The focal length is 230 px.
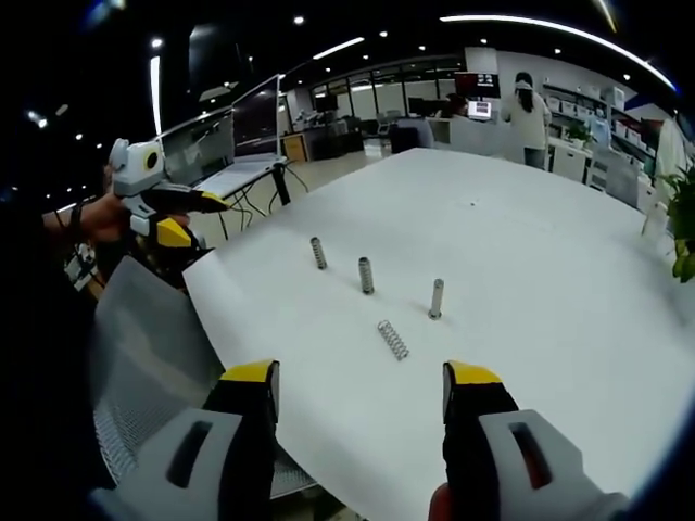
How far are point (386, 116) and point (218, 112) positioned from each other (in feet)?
14.053

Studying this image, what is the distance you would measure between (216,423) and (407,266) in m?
0.338

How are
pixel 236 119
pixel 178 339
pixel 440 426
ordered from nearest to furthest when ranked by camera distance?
pixel 440 426
pixel 178 339
pixel 236 119

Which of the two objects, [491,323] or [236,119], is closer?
[491,323]

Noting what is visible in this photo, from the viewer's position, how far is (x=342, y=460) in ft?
0.516

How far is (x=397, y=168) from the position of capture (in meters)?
0.809

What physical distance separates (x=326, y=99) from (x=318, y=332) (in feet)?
17.914

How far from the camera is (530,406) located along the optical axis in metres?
0.152

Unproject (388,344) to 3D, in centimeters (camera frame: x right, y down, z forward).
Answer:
(3.7, 9.3, 25.7)

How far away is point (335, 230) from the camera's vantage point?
0.490 meters

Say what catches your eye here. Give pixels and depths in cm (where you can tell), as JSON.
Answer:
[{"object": "loose spring", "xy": [393, 339], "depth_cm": 26.1}, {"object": "grey chair", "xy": [153, 357]}]

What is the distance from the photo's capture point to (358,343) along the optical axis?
26.5 centimetres

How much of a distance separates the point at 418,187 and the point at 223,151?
5916 millimetres

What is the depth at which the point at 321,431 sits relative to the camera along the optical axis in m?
0.184

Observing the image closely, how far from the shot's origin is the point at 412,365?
0.757 feet

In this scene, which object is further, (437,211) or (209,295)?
(437,211)

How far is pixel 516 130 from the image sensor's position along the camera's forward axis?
3.023 feet

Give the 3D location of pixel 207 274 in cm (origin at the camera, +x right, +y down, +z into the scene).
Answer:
(-33.9, 2.0, 44.7)
